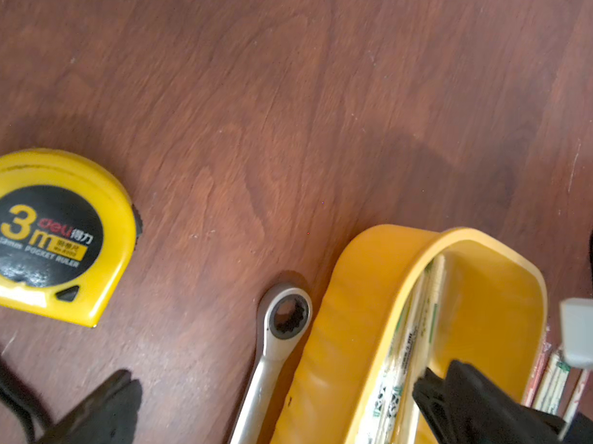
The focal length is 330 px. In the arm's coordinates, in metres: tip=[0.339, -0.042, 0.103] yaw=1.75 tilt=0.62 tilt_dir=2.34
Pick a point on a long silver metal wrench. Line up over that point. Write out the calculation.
Long silver metal wrench: pixel (271, 346)
Where the gripper would land: (213, 268)
Gap right in the image: about 0.028 m
Gap up in the image: about -0.046 m
Image right, in the arm's axes = (cos(yaw), sin(yaw)) = (cos(1.75), sin(1.75)) = (-0.178, 0.984)
Image up, in the arm's axes = (-sin(yaw), cos(yaw)) = (-0.984, -0.178)
Move = gap right * image right + gap up * image up = 0.028 * (-0.178, 0.984) + (-0.046) * (-0.984, -0.178) = (0.040, 0.036) m
Goal = tip + move = (0.339, -0.042) + (0.040, 0.036) = (0.379, -0.006) m
Length of the move = sqrt(0.040^2 + 0.036^2) = 0.054 m
Lined up to begin with (within 0.02 m)? 0.054 >= 0.02, so no
